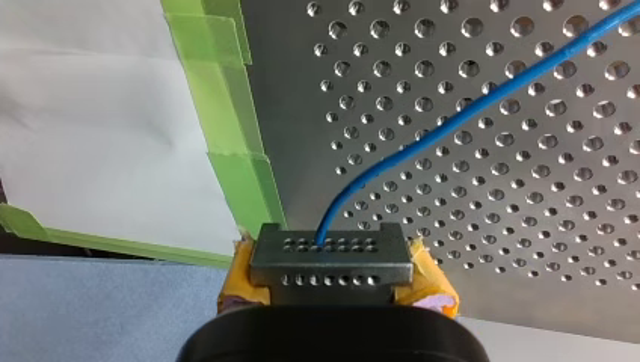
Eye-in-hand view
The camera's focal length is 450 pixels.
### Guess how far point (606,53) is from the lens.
Depth: 0.19 m.

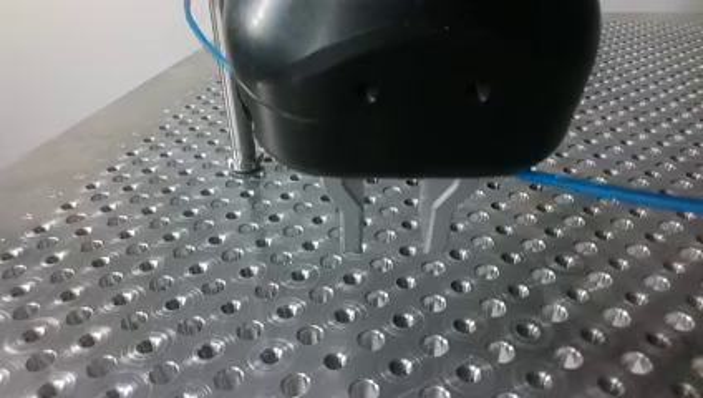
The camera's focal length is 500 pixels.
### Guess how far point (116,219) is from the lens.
Depth: 0.23 m.

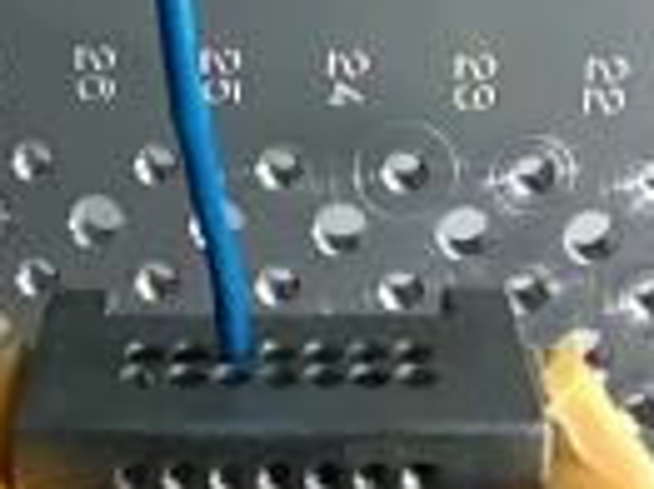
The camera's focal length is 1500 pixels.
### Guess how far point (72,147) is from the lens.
Depth: 0.24 m.

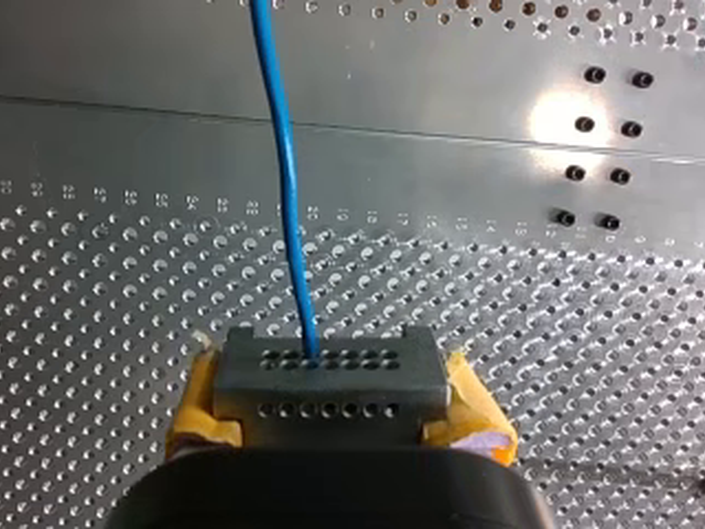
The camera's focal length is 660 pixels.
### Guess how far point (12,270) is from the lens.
Depth: 0.44 m.

